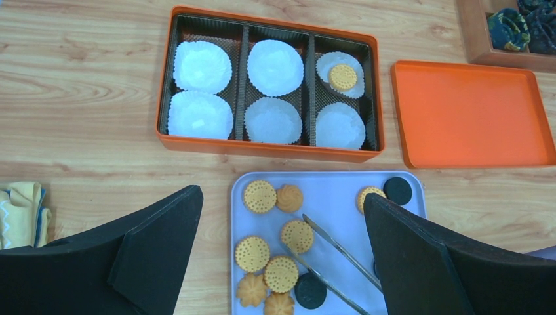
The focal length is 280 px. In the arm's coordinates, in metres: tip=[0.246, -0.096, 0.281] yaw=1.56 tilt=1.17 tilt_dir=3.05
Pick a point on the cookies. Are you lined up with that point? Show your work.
Cookies: pixel (260, 195)
Where the gripper would land, going straight down: (245, 225)
Error right in the picture ≈ 0.019 m
Error up in the picture ≈ 0.041 m
Picture right, in the arm's axes = (cos(yaw), sin(yaw)) = (cos(1.56), sin(1.56)) = (0.011, 1.000)
Picture up, in the arm's axes = (-sin(yaw), cos(yaw)) = (-1.000, 0.011)
Move = error right * picture right + error up * picture up = 0.019 * (0.011, 1.000) + 0.041 * (-1.000, 0.011) = (-0.041, 0.019) m
Target = tip + move = (0.246, -0.096) + (-0.041, 0.019) = (0.205, -0.077) m
Distance to move = sqrt((-0.041)^2 + 0.019^2) = 0.045 m
Lined up (within 0.02 m)? 0.045 >= 0.02, so no
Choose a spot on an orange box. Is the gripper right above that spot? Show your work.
Orange box: pixel (261, 149)
Where the gripper would land, going straight down: (245, 225)
Error right in the picture ≈ 0.014 m
Error up in the picture ≈ 0.101 m
Picture right, in the arm's axes = (cos(yaw), sin(yaw)) = (cos(1.56), sin(1.56)) = (0.011, 1.000)
Picture up, in the arm's axes = (-sin(yaw), cos(yaw)) = (-1.000, 0.011)
Move = error right * picture right + error up * picture up = 0.014 * (0.011, 1.000) + 0.101 * (-1.000, 0.011) = (-0.101, 0.015) m
Target = tip + move = (0.246, -0.096) + (-0.101, 0.015) = (0.145, -0.081) m
Distance to move = sqrt((-0.101)^2 + 0.015^2) = 0.102 m
Lined up (within 0.02 m)? 0.102 >= 0.02, so no
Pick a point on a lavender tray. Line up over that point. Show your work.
Lavender tray: pixel (334, 200)
Where the gripper would land, going straight down: (245, 225)
Error right in the picture ≈ 0.134 m
Error up in the picture ≈ 0.041 m
Picture right, in the arm's axes = (cos(yaw), sin(yaw)) = (cos(1.56), sin(1.56)) = (0.011, 1.000)
Picture up, in the arm's axes = (-sin(yaw), cos(yaw)) = (-1.000, 0.011)
Move = error right * picture right + error up * picture up = 0.134 * (0.011, 1.000) + 0.041 * (-1.000, 0.011) = (-0.040, 0.134) m
Target = tip + move = (0.246, -0.096) + (-0.040, 0.134) = (0.206, 0.038) m
Distance to move = sqrt((-0.040)^2 + 0.134^2) = 0.140 m
Lined up to begin with (within 0.02 m)? 0.140 >= 0.02, so no
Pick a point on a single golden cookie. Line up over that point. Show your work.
Single golden cookie: pixel (342, 76)
Where the gripper would land, going straight down: (245, 225)
Error right in the picture ≈ 0.140 m
Error up in the picture ≈ 0.239 m
Picture right, in the arm's axes = (cos(yaw), sin(yaw)) = (cos(1.56), sin(1.56)) = (0.011, 1.000)
Picture up, in the arm's axes = (-sin(yaw), cos(yaw)) = (-1.000, 0.011)
Move = error right * picture right + error up * picture up = 0.140 * (0.011, 1.000) + 0.239 * (-1.000, 0.011) = (-0.237, 0.143) m
Target = tip + move = (0.246, -0.096) + (-0.237, 0.143) = (0.009, 0.047) m
Distance to move = sqrt((-0.237)^2 + 0.143^2) = 0.277 m
Lined up to begin with (within 0.02 m)? 0.277 >= 0.02, so no
